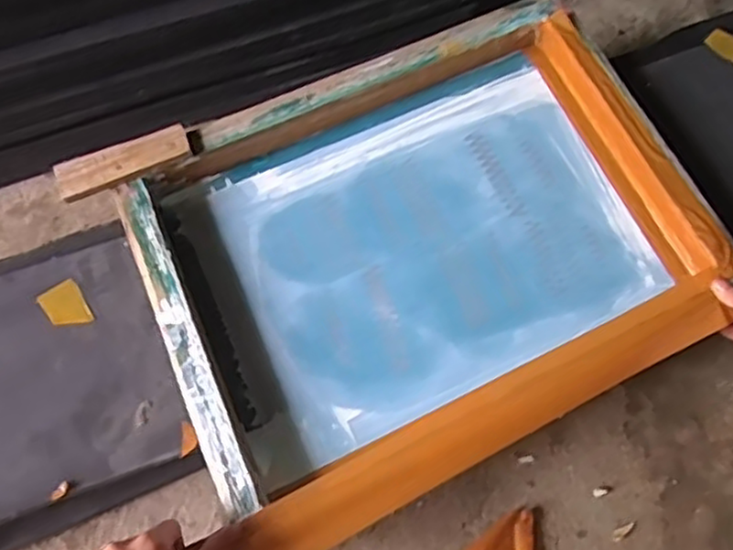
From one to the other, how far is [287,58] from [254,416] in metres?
0.358

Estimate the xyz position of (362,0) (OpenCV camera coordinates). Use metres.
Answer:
(-0.001, -0.269, 0.677)

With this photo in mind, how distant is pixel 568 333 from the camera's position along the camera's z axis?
55.8cm

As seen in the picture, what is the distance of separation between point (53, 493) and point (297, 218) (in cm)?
28.5

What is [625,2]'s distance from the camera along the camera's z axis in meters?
0.755

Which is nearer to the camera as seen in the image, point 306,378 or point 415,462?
point 415,462

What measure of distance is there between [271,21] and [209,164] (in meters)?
0.154

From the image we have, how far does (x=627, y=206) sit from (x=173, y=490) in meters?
0.471

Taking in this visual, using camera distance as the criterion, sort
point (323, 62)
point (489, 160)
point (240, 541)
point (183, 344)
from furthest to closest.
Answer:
point (323, 62), point (489, 160), point (183, 344), point (240, 541)

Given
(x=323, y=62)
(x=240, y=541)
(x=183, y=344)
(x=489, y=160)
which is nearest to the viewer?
(x=240, y=541)

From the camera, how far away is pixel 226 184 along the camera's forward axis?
2.067ft

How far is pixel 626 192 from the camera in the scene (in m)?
0.598

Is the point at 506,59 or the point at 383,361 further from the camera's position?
the point at 506,59

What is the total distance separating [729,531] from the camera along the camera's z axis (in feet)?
1.820

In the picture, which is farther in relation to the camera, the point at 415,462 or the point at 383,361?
the point at 383,361

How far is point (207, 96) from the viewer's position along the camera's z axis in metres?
0.700

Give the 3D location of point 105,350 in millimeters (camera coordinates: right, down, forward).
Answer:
(-212, 62, 583)

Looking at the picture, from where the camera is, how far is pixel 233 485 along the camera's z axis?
0.498 metres

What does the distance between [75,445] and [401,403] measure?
256mm

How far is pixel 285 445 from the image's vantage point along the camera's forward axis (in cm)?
54.5

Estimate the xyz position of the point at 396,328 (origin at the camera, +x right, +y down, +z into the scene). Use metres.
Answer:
(0.027, 0.045, 0.567)

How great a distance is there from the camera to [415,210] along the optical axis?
0.606 meters

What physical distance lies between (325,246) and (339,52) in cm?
23.5
